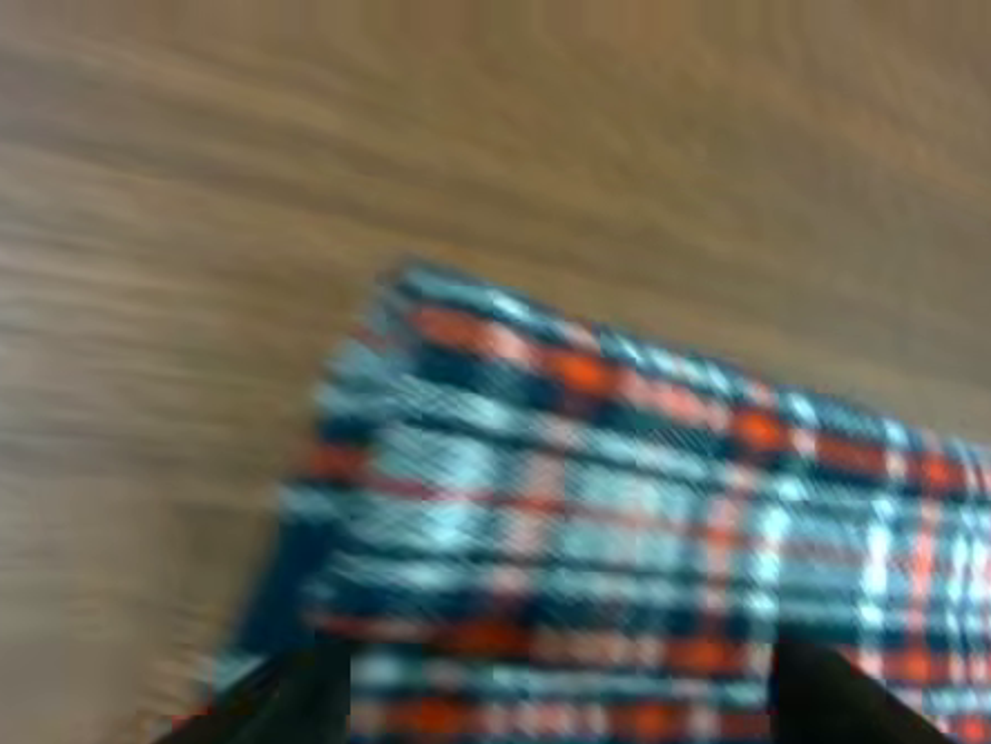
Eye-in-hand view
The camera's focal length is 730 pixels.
The estimated depth of the plaid garment at (581,510) from the camera is 5 inches.
